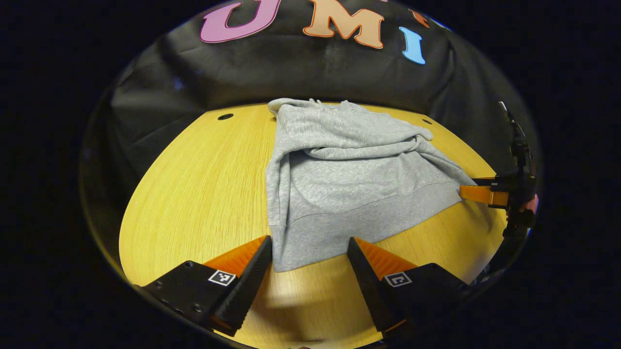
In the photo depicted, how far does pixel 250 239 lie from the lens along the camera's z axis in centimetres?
13.8

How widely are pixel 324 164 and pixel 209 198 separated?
16.7 cm

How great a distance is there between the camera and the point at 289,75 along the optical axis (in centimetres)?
42.2

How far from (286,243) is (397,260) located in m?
0.097

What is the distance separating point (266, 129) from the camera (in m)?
0.321

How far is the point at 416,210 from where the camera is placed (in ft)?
0.531

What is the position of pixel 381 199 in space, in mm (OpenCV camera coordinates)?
(86, 31, 173)

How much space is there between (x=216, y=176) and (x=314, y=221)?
0.160 meters

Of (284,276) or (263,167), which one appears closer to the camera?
(284,276)

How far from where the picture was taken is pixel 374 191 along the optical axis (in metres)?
0.179

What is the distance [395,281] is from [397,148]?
24.1 cm

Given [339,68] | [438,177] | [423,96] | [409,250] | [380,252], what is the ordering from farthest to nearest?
[423,96], [339,68], [438,177], [409,250], [380,252]

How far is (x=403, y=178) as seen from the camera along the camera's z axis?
20.0 centimetres

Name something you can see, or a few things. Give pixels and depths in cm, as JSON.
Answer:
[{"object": "sweater", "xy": [349, 183], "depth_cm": 18.9}, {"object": "table", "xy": [194, 194], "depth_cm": 17.2}]

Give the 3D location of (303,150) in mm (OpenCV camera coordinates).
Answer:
(-9, -44, 216)

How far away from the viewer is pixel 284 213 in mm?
148

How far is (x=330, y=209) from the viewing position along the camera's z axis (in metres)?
0.162
